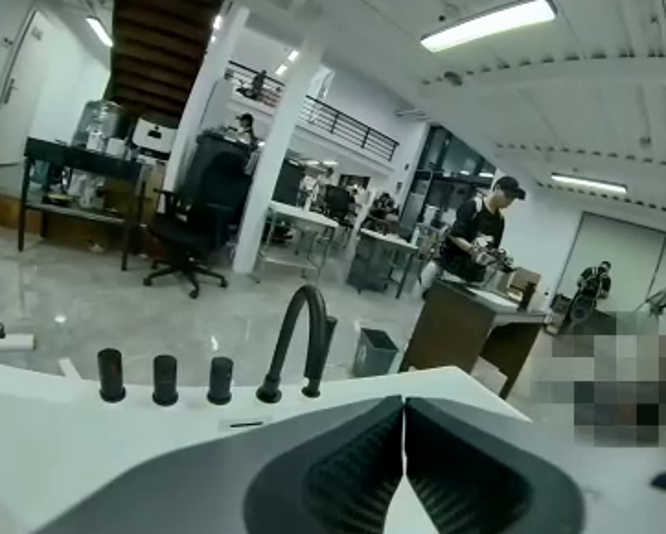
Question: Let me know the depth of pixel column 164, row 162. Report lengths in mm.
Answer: about 3170 mm

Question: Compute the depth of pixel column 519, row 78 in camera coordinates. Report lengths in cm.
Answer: about 196.8 cm

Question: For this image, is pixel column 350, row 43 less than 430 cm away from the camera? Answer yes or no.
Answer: yes

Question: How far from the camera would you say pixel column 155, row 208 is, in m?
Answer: about 2.788 m

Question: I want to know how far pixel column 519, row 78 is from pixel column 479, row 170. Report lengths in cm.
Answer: about 269.4 cm

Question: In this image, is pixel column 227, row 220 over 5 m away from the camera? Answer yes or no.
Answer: no

